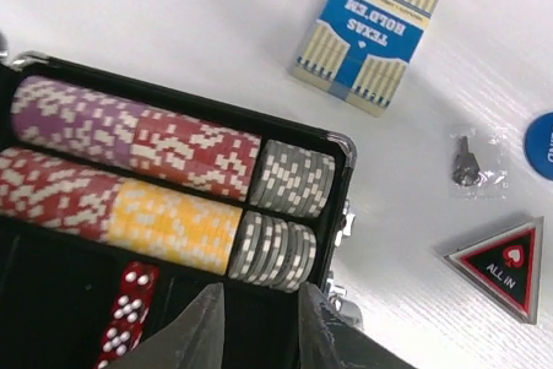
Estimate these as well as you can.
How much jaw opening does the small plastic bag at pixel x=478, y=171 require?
I'd say 0.041 meters.
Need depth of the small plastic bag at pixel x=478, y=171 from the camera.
0.319 meters, roughly.
